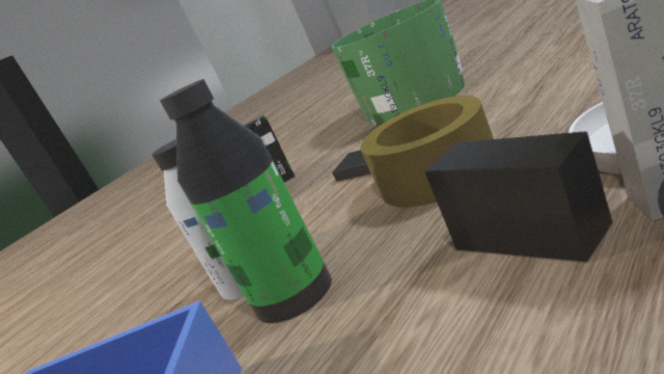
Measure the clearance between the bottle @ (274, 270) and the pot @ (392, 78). 28.7 cm
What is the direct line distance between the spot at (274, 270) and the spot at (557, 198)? 17.3 cm
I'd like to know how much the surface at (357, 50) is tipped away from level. 90 deg
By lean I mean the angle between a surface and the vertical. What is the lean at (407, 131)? 0 deg
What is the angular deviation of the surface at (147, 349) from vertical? 0 deg
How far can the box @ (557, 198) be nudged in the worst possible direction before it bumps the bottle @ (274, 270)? 8.9 cm
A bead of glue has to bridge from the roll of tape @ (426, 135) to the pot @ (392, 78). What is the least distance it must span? 13.2 cm
